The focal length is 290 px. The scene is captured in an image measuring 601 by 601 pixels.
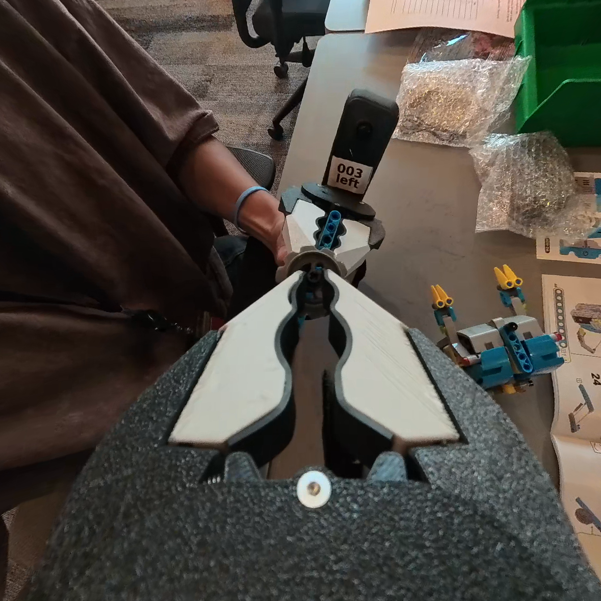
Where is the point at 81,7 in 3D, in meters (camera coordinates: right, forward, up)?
(-0.220, 0.314, 0.298)

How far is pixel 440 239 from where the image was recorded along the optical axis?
383mm

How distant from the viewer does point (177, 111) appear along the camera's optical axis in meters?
0.394

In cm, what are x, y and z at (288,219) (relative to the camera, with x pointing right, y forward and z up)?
(-0.7, 20.5, 5.7)

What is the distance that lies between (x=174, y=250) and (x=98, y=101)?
16.1 centimetres

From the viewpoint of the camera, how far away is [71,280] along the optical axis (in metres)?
0.294

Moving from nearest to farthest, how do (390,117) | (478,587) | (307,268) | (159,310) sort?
(478,587) < (307,268) < (390,117) < (159,310)

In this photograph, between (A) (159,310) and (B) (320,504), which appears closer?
(B) (320,504)

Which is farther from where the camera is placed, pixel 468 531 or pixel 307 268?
pixel 307 268

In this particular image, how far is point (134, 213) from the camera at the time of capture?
1.080 ft

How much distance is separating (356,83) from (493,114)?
0.752ft

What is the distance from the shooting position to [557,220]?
1.078 ft

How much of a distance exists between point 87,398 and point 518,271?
49.5cm

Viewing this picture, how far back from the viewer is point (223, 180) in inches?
15.76

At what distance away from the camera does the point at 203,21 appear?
1.747m

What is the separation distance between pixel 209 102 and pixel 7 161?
5.263 feet

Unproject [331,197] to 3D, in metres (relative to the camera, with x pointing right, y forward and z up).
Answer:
(0.030, 0.262, 0.093)

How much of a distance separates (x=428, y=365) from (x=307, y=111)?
532mm

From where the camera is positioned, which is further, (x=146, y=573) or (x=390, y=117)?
(x=390, y=117)

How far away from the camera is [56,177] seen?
27.0 centimetres

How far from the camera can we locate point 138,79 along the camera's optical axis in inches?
14.27

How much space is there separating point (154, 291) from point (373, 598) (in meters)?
0.391

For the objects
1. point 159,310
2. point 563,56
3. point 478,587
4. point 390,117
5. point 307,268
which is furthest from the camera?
point 563,56
